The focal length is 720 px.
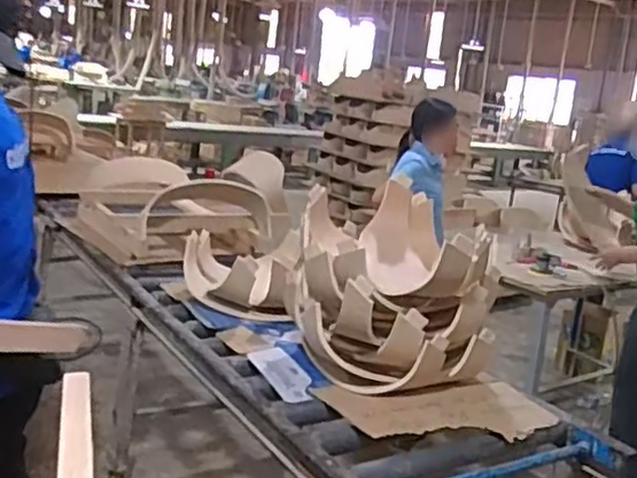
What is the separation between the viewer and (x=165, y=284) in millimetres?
2333

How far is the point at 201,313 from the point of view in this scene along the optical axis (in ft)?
7.069

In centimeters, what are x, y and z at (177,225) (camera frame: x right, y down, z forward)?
(-50.6, -4.8, 269.0)

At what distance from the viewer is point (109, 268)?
249.7 centimetres

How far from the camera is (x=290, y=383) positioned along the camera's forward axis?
5.713 ft

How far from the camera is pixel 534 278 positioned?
8.292ft

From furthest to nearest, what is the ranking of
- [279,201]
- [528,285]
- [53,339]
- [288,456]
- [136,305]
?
1. [279,201]
2. [528,285]
3. [136,305]
4. [288,456]
5. [53,339]

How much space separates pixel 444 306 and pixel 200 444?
1.439m

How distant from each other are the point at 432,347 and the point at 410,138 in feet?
4.229

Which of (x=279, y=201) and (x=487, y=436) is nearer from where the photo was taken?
(x=487, y=436)

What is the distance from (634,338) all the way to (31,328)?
220.8 centimetres

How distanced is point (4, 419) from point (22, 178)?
43.0cm

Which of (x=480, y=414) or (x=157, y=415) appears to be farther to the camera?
(x=157, y=415)

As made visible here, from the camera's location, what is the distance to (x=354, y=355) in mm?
1721

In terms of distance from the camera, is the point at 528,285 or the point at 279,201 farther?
the point at 279,201

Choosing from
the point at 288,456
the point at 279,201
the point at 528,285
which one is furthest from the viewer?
the point at 279,201

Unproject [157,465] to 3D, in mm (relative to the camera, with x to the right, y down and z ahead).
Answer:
(-550, 784, 2580)

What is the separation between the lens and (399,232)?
193.4 centimetres

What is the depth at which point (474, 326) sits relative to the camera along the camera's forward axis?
168.5 centimetres

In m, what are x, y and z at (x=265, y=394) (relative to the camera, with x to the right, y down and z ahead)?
(-0.120, 0.359, 1.694)

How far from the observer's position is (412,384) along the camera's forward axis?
1.685 m

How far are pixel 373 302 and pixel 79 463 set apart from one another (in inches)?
37.17

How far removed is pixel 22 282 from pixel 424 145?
1692mm
